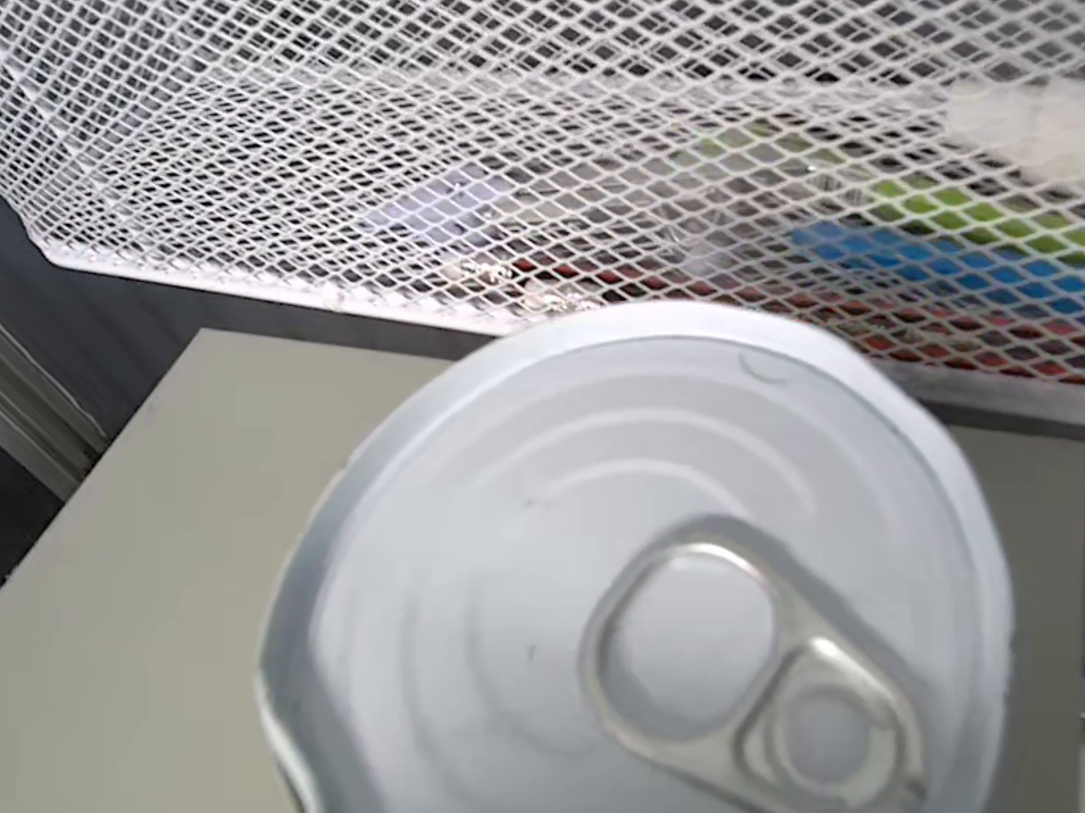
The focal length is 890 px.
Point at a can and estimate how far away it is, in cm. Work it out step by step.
Position in the image: (637, 641)
Edge pixels: (286, 571), (983, 809)
Size in pixels = sqrt((983 - 286)^2 + (809 - 571)^2) = 737 px
True size ≈ 7.1 cm
Distance = focal length * true size / size in pixels = 890 * 7.1 / 737 = 8.6 cm
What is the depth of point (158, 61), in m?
0.184
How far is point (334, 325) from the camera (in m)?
0.254
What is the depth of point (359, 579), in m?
0.094
